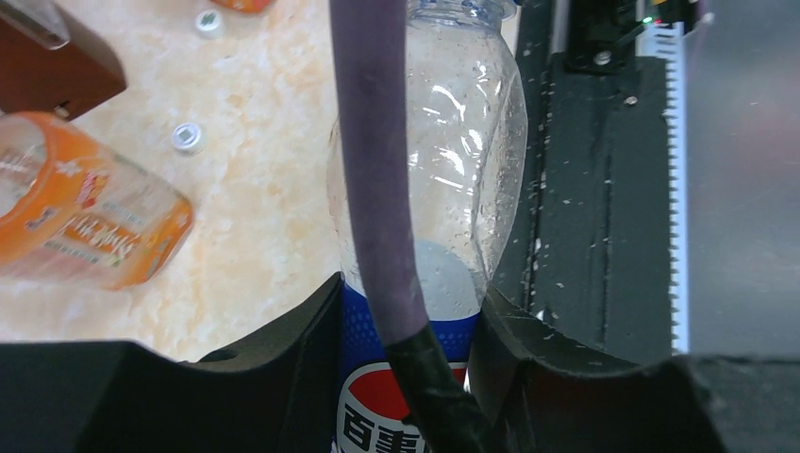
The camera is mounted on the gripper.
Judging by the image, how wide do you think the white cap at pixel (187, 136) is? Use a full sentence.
The physical width of the white cap at pixel (187, 136) comes out to 3.2cm.
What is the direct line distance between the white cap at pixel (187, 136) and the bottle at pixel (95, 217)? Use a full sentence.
Taking depth into account, the white cap at pixel (187, 136) and the bottle at pixel (95, 217) are 14.7cm apart.
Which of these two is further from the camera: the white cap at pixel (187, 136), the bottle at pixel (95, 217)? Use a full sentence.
Comparing the white cap at pixel (187, 136) with the bottle at pixel (95, 217), the object at greater depth is the white cap.
